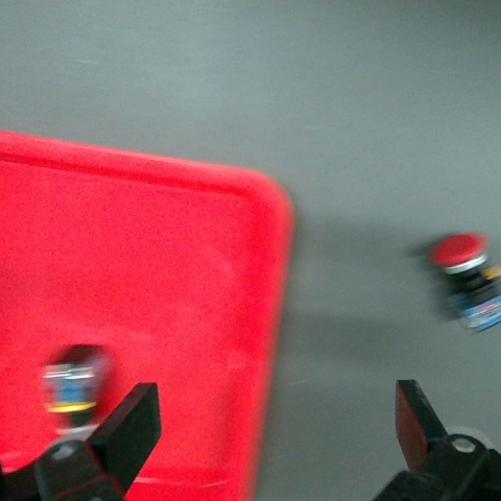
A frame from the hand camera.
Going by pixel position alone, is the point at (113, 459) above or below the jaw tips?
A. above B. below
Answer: B
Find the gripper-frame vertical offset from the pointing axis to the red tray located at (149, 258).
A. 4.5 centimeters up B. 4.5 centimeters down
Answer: A
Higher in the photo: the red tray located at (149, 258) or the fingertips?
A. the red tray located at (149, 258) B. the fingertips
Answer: A
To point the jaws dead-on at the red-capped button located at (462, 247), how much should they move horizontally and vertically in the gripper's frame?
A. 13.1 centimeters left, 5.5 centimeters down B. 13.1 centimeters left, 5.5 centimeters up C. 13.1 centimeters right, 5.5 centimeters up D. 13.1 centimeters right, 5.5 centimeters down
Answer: C
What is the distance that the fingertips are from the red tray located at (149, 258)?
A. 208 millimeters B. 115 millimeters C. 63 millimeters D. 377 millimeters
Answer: A
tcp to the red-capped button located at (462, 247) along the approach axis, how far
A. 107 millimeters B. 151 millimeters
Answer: B
